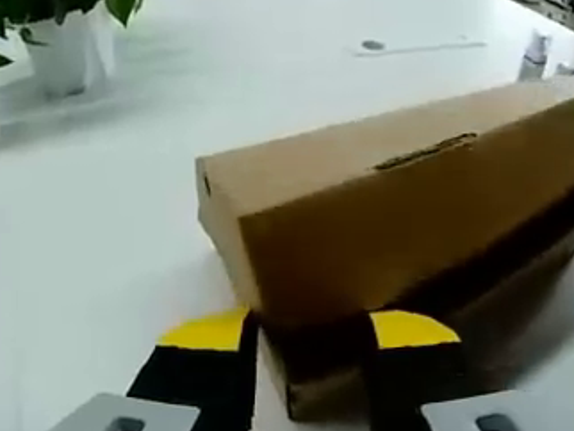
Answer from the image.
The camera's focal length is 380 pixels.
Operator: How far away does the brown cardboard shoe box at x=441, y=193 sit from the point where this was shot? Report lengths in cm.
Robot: About 10.6 cm.
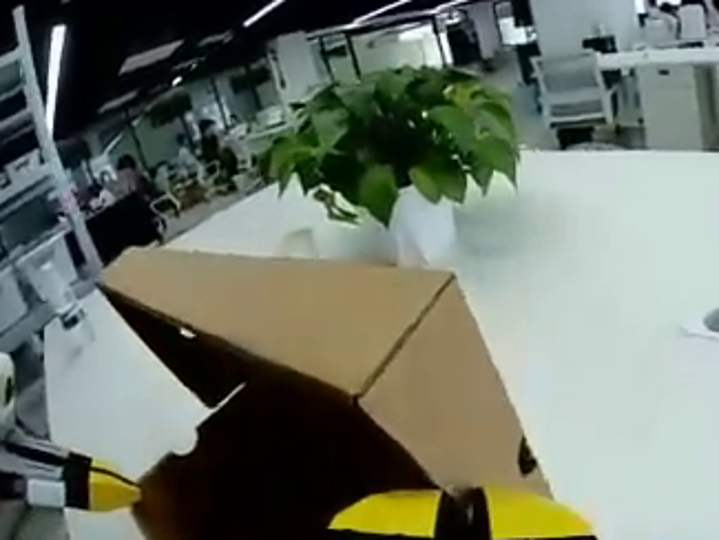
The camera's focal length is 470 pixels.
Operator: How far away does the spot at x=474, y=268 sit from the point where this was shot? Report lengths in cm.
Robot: About 64.6 cm.
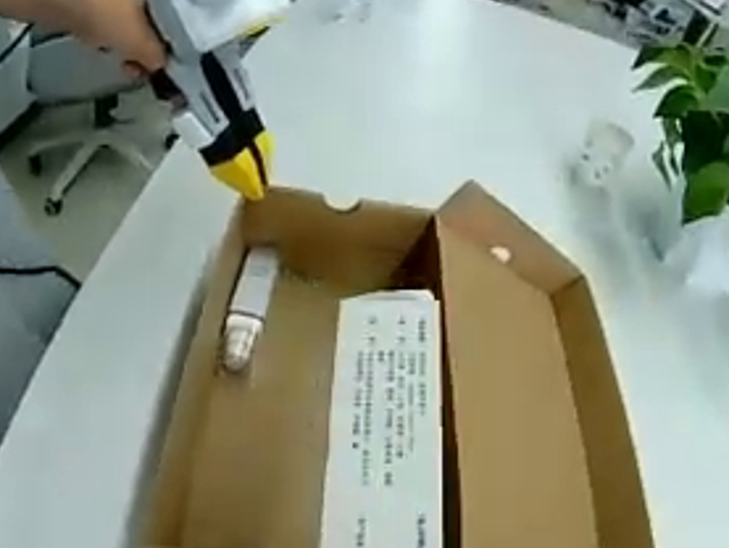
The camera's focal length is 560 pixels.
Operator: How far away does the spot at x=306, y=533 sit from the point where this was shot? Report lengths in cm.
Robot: About 32.2 cm.
